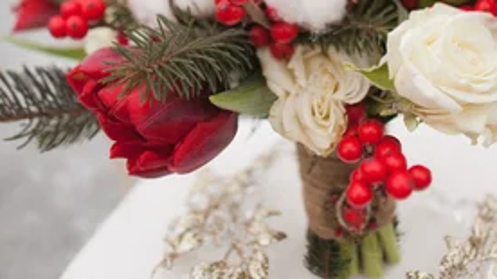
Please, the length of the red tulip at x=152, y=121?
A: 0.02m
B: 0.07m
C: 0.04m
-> B
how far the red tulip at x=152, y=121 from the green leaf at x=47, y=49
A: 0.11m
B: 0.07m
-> A
